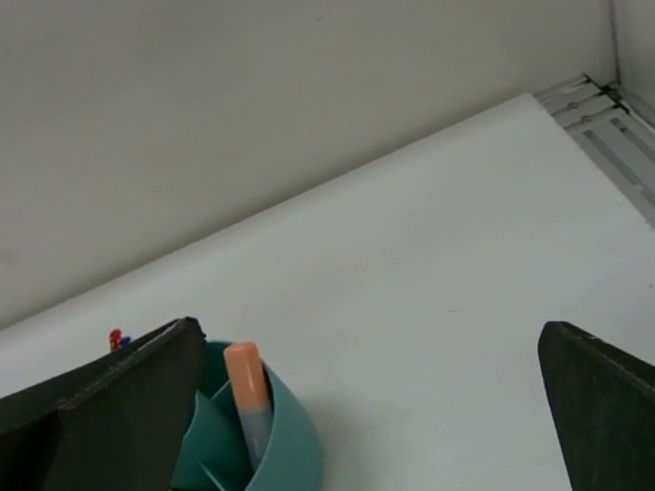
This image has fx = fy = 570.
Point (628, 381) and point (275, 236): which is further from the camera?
point (275, 236)
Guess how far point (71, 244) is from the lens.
662 millimeters
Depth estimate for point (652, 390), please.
89 millimeters
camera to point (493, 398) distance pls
409 millimeters
